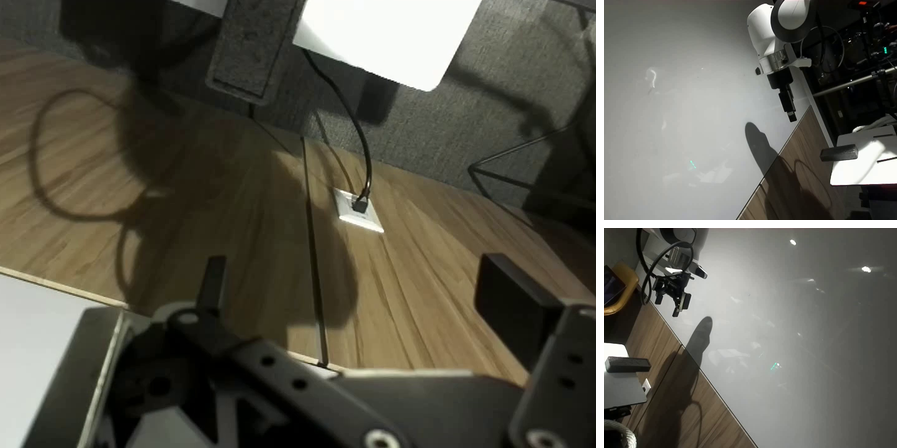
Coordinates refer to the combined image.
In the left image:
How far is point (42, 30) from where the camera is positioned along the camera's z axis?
3.766 feet

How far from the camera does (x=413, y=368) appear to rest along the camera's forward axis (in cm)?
47.7

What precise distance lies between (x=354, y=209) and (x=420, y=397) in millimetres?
726

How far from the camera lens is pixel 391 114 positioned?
3.687 feet

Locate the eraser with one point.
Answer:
(256,49)

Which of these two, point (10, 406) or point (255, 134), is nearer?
point (10, 406)

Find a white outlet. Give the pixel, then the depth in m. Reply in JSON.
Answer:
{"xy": [363, 217], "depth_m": 0.794}

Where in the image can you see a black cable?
(354, 116)

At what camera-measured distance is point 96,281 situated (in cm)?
44.0

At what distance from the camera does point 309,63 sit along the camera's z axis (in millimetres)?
1082

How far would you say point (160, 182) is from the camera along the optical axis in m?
0.676

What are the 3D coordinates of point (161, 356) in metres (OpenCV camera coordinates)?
(-0.034, 0.033, 0.110)

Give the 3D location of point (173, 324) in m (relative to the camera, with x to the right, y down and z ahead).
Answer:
(-0.030, 0.024, 0.108)

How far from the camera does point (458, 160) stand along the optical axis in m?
1.173

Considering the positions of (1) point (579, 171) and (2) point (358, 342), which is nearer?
(2) point (358, 342)

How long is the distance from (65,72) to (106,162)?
0.506 meters

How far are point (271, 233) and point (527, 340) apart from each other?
0.518 metres

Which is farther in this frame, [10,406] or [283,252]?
[283,252]

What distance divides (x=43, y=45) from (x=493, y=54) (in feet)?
3.660

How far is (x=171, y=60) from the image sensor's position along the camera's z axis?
1.173 metres

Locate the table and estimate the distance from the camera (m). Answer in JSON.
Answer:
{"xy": [385, 38], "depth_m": 0.343}
